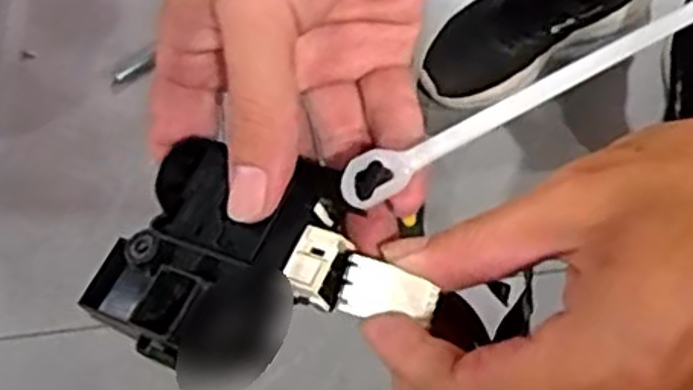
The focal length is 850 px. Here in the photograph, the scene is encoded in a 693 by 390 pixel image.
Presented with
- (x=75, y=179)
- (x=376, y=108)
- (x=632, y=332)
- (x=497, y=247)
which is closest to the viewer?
(x=632, y=332)

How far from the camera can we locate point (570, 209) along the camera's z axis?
0.21 metres

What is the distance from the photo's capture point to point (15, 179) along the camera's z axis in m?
0.82

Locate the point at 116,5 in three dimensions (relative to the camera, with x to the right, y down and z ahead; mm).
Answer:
(-236, -197, 889)

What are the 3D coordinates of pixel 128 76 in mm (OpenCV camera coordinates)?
(-213, -117, 851)

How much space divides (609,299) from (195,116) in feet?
0.46

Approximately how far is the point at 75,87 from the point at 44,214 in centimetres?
13.1

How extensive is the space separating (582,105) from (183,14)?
2.035 ft

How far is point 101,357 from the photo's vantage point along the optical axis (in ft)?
2.46

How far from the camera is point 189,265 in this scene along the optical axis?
0.758ft

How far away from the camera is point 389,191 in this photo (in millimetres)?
235

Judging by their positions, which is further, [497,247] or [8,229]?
[8,229]

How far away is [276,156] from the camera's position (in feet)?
0.75

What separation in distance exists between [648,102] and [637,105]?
0.035 ft

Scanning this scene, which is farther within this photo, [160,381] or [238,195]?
[160,381]

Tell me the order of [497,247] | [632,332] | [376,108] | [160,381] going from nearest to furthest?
[632,332], [497,247], [376,108], [160,381]

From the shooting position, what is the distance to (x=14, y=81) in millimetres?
860

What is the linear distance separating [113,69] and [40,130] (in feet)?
0.29

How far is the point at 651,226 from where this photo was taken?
0.616 ft

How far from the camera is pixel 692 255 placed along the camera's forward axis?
181 millimetres

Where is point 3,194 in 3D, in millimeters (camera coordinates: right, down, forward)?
(-311, -2, 809)

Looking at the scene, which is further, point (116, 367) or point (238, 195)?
point (116, 367)
